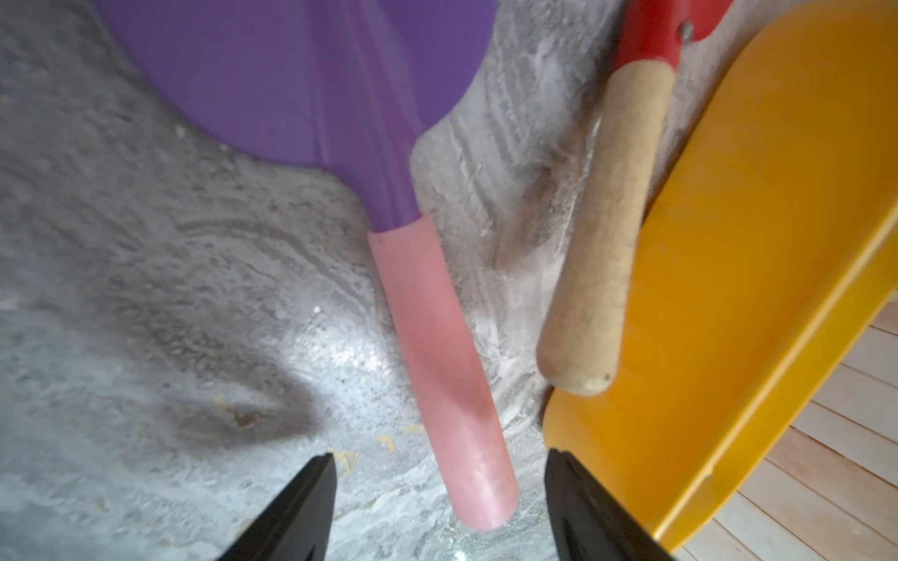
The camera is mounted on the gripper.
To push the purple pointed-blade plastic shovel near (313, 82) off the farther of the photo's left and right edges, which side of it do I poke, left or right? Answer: left
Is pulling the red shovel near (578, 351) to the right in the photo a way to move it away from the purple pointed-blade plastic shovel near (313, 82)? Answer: yes
